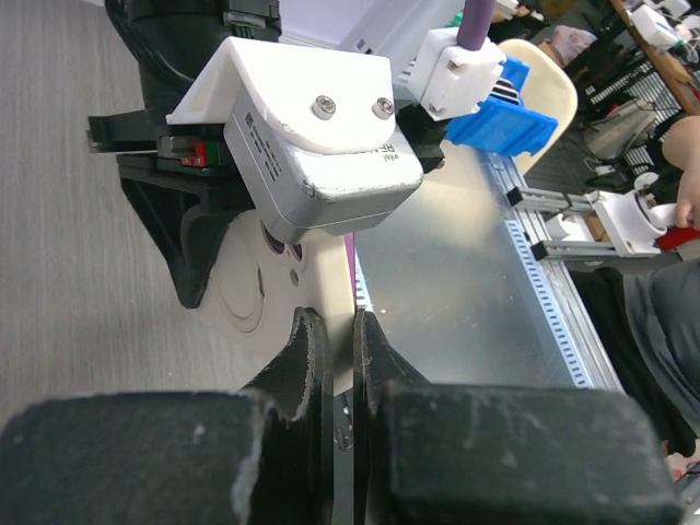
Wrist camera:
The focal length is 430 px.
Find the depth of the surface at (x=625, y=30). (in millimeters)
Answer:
2953 mm
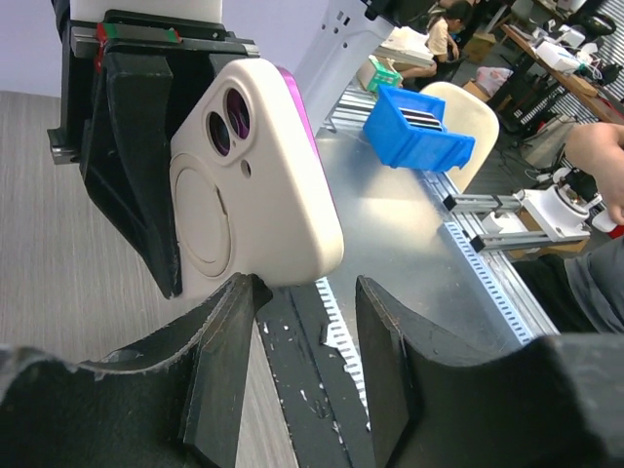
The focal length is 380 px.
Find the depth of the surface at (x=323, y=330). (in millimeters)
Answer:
525 mm
